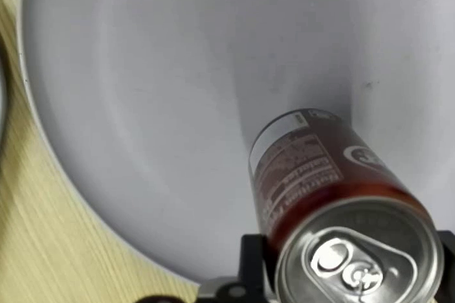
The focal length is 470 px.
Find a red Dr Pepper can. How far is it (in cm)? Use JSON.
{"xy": [355, 250], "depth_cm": 14.4}
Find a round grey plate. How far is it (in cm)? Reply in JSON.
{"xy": [168, 62], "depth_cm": 24.5}
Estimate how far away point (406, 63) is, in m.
0.24
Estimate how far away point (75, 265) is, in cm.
31.0
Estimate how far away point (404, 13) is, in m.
0.23
